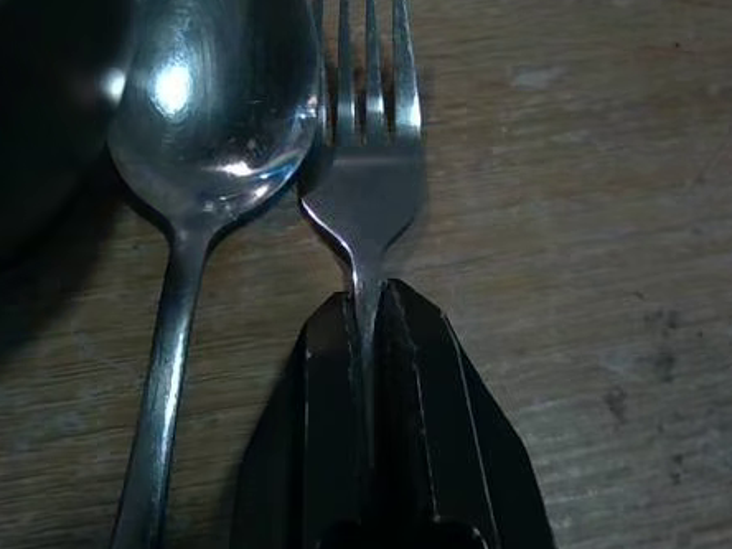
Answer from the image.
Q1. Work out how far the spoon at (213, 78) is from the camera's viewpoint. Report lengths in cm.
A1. 11.1 cm

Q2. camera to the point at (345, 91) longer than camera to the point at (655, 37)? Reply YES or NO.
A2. NO

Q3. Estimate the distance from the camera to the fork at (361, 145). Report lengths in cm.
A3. 11.5 cm

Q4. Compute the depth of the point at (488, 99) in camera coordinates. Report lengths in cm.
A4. 13.0 cm

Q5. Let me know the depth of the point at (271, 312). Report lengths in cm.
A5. 11.2 cm

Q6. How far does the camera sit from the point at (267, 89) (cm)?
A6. 11.2 cm

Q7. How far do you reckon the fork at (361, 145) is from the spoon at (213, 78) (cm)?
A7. 2.8 cm

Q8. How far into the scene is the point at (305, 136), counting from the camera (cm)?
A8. 11.3 cm

